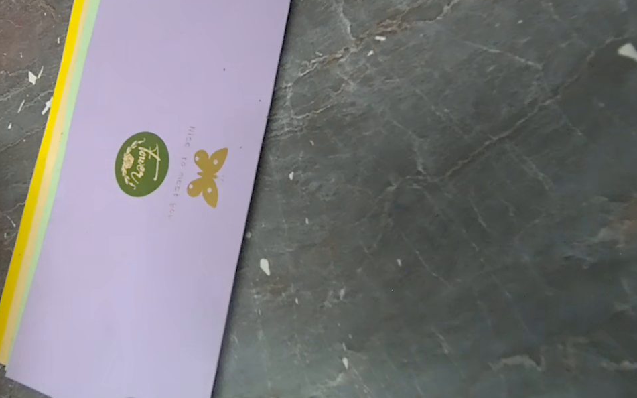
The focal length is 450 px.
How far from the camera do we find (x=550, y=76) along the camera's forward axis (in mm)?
182

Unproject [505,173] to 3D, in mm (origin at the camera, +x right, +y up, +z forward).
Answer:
(67, 10, 180)

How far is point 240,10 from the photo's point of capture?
0.212 meters

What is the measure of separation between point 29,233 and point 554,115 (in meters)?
0.250

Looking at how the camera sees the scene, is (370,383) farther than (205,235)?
No

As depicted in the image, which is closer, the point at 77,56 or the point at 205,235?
the point at 205,235

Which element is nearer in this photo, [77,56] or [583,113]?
[583,113]

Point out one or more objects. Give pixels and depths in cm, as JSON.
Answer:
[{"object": "lilac paper envelope", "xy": [165, 76], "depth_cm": 21.6}]

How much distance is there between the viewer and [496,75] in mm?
186

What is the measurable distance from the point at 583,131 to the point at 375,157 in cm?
7.2

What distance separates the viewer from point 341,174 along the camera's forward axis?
0.193 metres

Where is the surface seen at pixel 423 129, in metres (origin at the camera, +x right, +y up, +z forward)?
(0.040, 0.027, 0.189)

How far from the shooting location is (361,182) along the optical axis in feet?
0.627

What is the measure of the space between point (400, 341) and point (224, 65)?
13.6 cm

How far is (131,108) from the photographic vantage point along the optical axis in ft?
0.720

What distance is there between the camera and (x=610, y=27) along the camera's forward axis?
0.590 ft

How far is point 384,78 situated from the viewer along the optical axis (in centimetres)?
19.5

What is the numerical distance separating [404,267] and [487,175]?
4.5 centimetres
